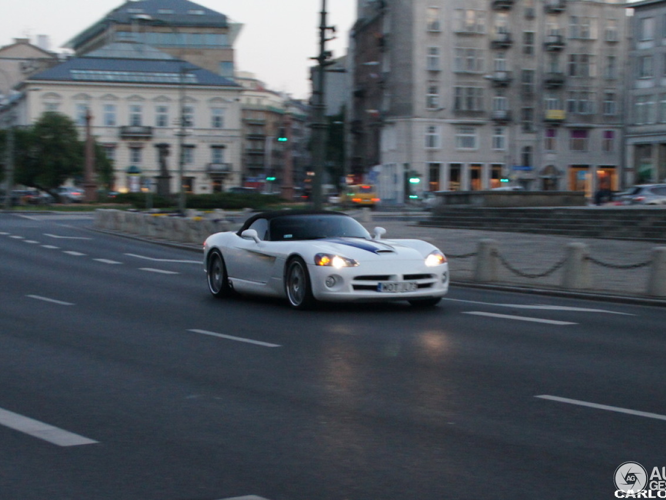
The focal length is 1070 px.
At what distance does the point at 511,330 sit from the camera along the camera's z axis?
11.4m

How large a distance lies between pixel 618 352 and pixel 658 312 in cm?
474

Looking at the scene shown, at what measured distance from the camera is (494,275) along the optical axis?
19055 mm

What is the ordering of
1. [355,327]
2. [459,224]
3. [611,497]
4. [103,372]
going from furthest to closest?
[459,224], [355,327], [103,372], [611,497]

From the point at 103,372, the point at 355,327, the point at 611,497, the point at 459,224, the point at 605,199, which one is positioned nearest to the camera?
the point at 611,497

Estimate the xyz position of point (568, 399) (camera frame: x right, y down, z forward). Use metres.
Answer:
(1.60, 1.02, 7.31)

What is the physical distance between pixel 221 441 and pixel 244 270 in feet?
29.4

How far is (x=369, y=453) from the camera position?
18.6ft

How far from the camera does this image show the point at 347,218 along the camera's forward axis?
1505 cm

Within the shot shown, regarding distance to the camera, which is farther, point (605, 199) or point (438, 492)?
point (605, 199)

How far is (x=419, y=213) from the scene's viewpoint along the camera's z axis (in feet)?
207

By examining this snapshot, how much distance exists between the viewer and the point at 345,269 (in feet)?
43.1

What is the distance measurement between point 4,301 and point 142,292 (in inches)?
87.3

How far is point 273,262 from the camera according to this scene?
1413 centimetres

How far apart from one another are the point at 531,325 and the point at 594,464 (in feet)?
21.6

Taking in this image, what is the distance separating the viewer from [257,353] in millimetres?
9659

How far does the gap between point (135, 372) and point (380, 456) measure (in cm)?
345

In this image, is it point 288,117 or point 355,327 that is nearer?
point 355,327

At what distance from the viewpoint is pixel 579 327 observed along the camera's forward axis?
11.8 m

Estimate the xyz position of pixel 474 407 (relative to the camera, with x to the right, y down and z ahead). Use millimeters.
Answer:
(927, 1029, 7015)

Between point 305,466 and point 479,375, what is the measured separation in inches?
129

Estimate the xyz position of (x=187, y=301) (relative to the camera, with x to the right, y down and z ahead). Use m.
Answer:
(-2.02, 0.71, 14.86)

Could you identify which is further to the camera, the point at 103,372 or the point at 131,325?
the point at 131,325
